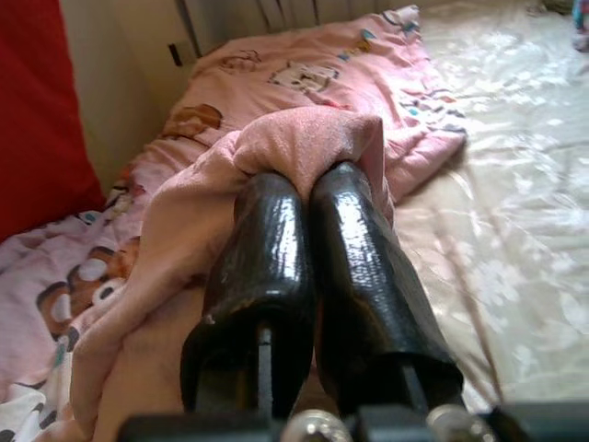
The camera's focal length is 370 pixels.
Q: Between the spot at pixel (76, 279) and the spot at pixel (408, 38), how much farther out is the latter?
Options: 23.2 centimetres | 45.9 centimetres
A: 45.9 centimetres
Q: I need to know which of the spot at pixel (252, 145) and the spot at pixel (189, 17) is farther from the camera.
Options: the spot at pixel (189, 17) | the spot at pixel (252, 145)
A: the spot at pixel (189, 17)
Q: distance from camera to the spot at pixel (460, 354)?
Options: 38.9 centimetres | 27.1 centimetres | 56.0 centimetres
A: 38.9 centimetres
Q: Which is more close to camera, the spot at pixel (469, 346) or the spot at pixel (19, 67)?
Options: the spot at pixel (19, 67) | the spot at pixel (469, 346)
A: the spot at pixel (469, 346)
